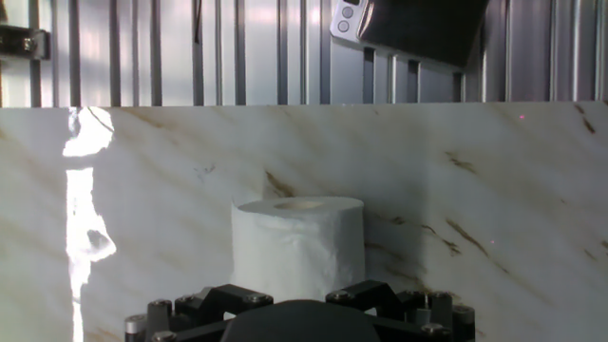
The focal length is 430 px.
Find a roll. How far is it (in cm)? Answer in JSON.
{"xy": [298, 250], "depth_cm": 30.5}
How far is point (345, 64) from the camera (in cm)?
39.6
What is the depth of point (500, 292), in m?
0.394
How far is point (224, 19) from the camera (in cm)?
40.1
